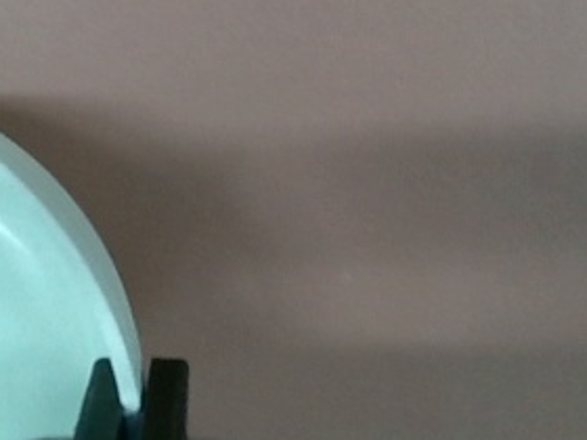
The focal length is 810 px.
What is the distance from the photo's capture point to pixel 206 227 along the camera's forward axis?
20.5 centimetres

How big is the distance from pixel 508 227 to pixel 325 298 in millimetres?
48

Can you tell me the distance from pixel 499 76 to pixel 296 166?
0.176 ft

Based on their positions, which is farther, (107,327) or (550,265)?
(550,265)

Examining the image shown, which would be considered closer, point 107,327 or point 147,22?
point 107,327

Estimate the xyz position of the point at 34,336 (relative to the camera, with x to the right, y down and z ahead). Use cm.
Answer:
(-6.3, 2.8, 19.5)

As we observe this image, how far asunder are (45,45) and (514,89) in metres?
0.115

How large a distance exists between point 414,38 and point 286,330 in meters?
0.080

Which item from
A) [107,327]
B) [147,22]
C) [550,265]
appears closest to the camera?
[107,327]

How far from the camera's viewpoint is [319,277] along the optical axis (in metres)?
0.210

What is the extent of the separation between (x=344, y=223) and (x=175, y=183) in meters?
0.043

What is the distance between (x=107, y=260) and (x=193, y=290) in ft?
0.167

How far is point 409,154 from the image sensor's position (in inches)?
8.01

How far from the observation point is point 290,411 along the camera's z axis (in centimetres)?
21.8

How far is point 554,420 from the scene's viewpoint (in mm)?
223

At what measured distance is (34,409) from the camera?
198 mm

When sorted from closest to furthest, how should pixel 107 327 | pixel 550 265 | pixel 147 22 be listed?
pixel 107 327 → pixel 147 22 → pixel 550 265

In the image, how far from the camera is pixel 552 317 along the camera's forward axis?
0.708 feet

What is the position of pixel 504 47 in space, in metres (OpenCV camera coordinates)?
(0.050, -0.042, 0.198)

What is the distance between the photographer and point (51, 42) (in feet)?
0.628

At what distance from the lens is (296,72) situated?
7.74 inches

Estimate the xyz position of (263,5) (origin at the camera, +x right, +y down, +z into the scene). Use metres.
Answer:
(-0.007, -0.052, 0.192)
